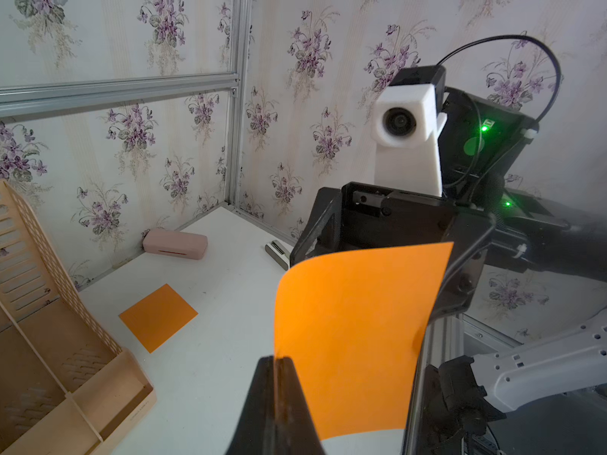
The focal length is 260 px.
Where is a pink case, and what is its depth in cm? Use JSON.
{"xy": [178, 243], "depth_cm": 70.8}
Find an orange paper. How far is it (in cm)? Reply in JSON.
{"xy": [162, 313], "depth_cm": 57.2}
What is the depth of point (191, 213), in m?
0.860
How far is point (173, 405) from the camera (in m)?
0.446
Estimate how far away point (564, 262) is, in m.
0.230
